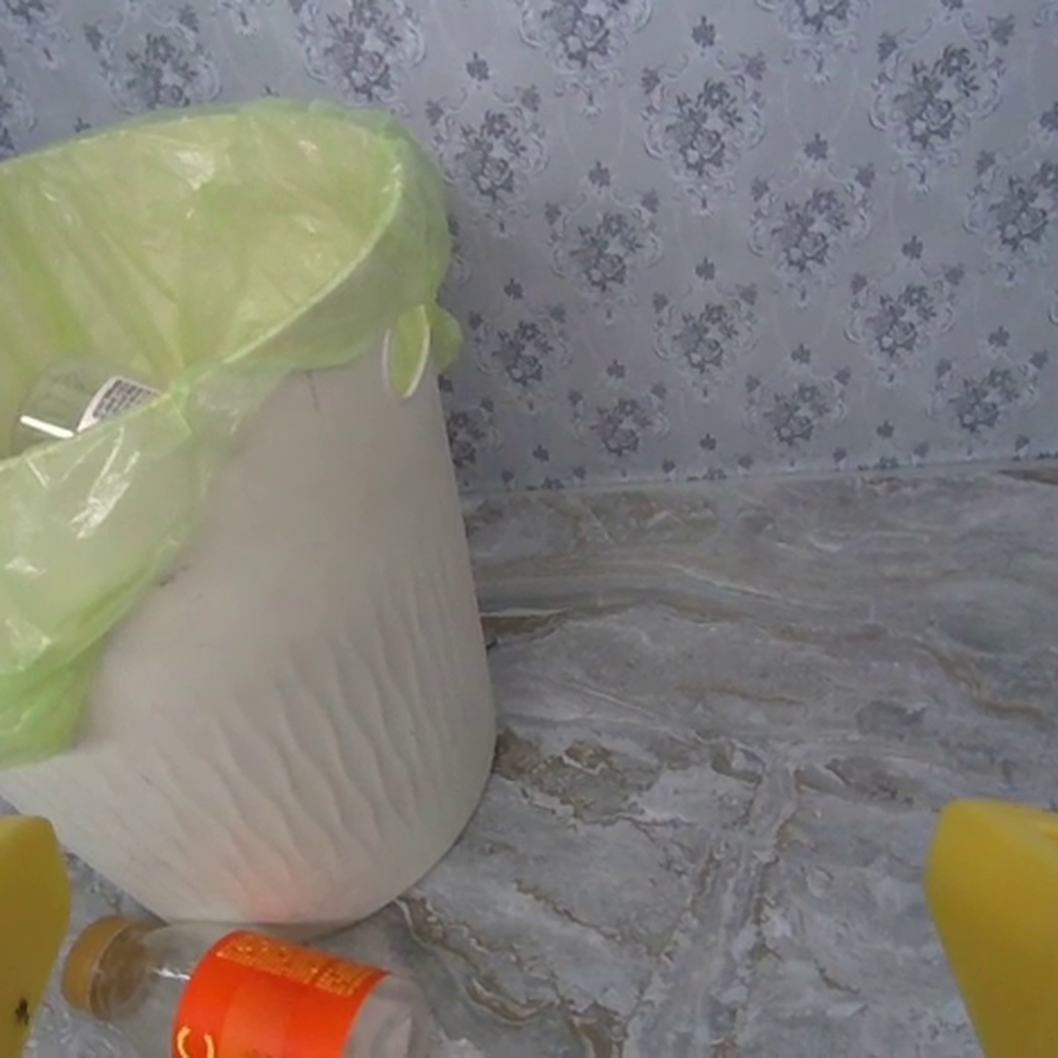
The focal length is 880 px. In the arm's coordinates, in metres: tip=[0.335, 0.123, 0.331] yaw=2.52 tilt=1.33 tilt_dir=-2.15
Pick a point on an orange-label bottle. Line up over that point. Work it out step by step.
Orange-label bottle: pixel (248, 998)
Spot straight below the gripper: below the picture
Offset right in the picture ≈ -0.143 m
Offset up in the picture ≈ 0.095 m
Picture right, in the arm's axes = (cos(yaw), sin(yaw)) = (cos(2.52), sin(2.52)) = (-0.813, 0.582)
Picture up, in the arm's axes = (-sin(yaw), cos(yaw)) = (-0.582, -0.813)
Move = offset right * picture right + offset up * picture up = -0.143 * (-0.813, 0.582) + 0.095 * (-0.582, -0.813) = (0.061, -0.160) m
Target = tip + move = (0.335, 0.123) + (0.061, -0.160) = (0.396, -0.037) m
Distance to move = sqrt(0.061^2 + (-0.160)^2) = 0.171 m
Lined up to begin with (within 0.02 m)? 0.171 >= 0.02, so no
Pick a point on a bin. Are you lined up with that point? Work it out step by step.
Bin: pixel (284, 678)
Spot straight below the gripper: below the picture
Offset right in the picture ≈ -0.090 m
Offset up in the picture ≈ 0.140 m
Picture right, in the arm's axes = (cos(yaw), sin(yaw)) = (cos(2.52), sin(2.52)) = (-0.813, 0.582)
Picture up, in the arm's axes = (-sin(yaw), cos(yaw)) = (-0.582, -0.813)
Move = offset right * picture right + offset up * picture up = -0.090 * (-0.813, 0.582) + 0.140 * (-0.582, -0.813) = (-0.008, -0.166) m
Target = tip + move = (0.335, 0.123) + (-0.008, -0.166) = (0.327, -0.043) m
Distance to move = sqrt((-0.008)^2 + (-0.166)^2) = 0.166 m
Lined up (within 0.02 m)? 0.166 >= 0.02, so no
